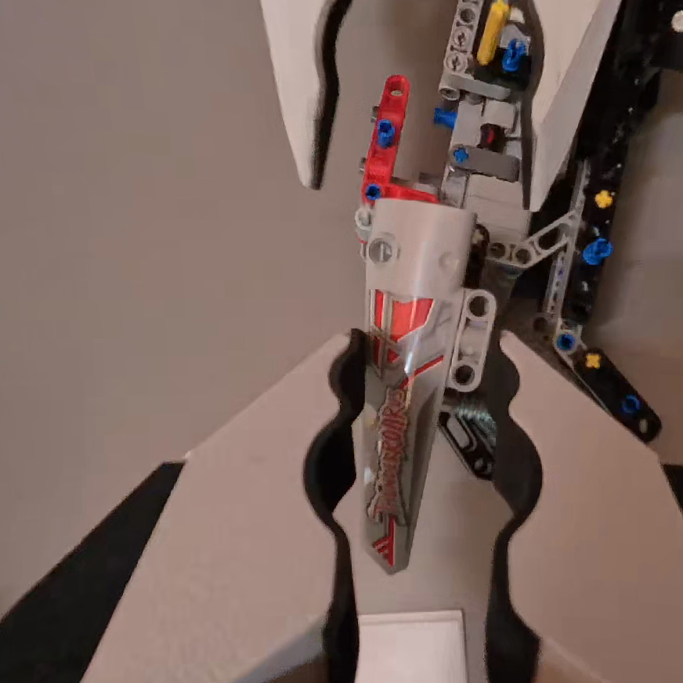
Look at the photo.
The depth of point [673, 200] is 21.8 centimetres.
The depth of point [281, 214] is 26.5 centimetres.
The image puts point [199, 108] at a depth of 29.2 centimetres.
